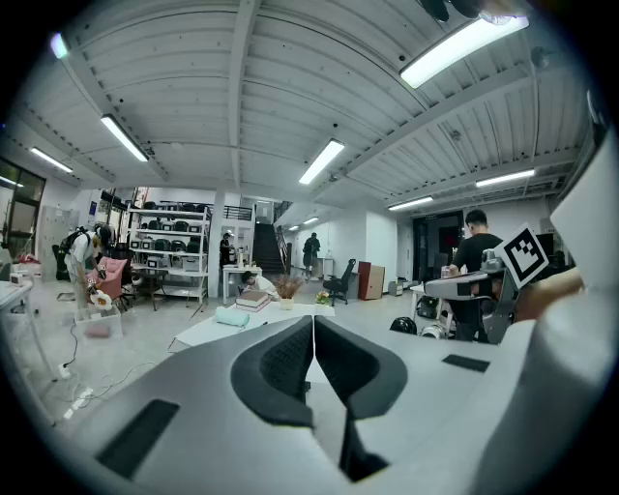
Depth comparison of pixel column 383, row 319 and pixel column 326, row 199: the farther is pixel column 326, row 199.
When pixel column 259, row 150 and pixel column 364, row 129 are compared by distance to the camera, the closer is pixel column 364, row 129.
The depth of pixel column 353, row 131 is one hundred sixty-six centimetres.
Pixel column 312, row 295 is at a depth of three hundred eighty centimetres.
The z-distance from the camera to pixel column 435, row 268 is one hundred eighty-six centimetres.
